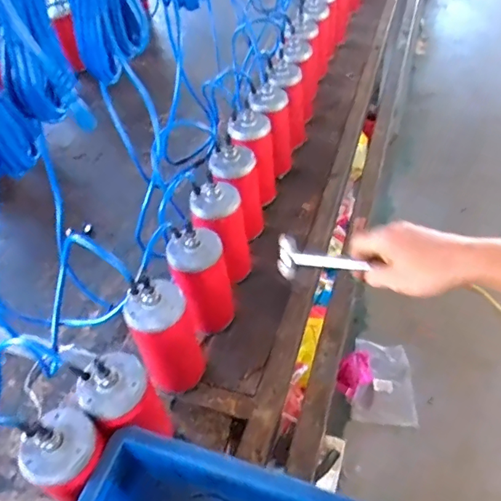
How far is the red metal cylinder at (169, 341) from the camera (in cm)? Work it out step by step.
Edge pixels: (142, 278), (192, 388)
Actual size across the line of sight ~ 16.1 cm
Apparent size = sqrt((192 - 142)**2 + (388 - 278)**2) = 121 px
Focal length ~ 480 px
Distance from the camera = focal length * actual size / apparent size = 480 * 16.1 / 121 = 63.9 cm
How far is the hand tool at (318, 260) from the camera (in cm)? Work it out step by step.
Edge pixels: (278, 237), (369, 269)
Actual size across the line of sight ~ 11.6 cm
Apparent size = sqrt((369 - 278)**2 + (269 - 237)**2) = 96 px
Distance from the camera = focal length * actual size / apparent size = 480 * 11.6 / 96 = 58.0 cm
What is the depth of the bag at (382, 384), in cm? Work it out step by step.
Edge pixels: (381, 345), (381, 425)
Actual size across the line of sight ~ 24.9 cm
Apparent size = 425 - 345 = 80 px
Distance from the camera = focal length * actual size / apparent size = 480 * 24.9 / 80 = 149.4 cm
